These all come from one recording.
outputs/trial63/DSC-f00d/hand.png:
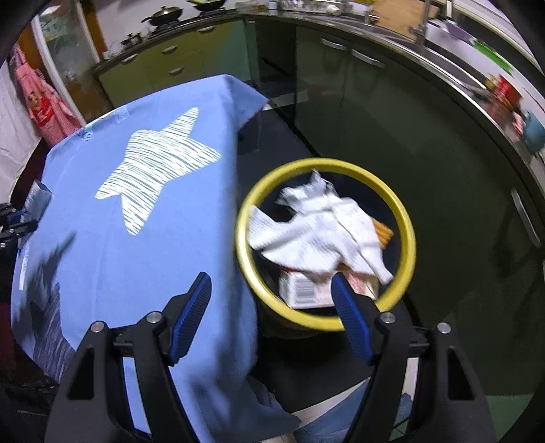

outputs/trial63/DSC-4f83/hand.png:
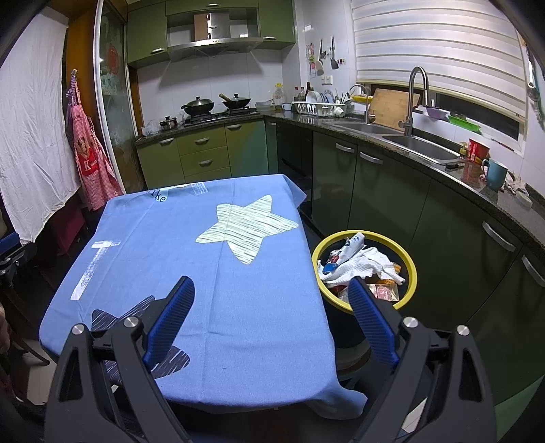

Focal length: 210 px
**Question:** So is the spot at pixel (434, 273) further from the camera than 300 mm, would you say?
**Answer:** yes

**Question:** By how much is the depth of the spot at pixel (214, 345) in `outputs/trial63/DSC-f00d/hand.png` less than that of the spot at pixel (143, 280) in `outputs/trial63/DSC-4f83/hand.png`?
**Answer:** 174 mm

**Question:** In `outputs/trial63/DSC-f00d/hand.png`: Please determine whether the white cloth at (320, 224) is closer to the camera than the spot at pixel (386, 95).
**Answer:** yes

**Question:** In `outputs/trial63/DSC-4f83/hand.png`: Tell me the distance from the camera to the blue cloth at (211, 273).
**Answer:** 343 mm

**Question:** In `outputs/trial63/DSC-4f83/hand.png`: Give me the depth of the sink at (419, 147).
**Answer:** 732 mm

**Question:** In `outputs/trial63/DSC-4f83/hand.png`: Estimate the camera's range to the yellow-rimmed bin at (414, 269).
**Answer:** 356 mm

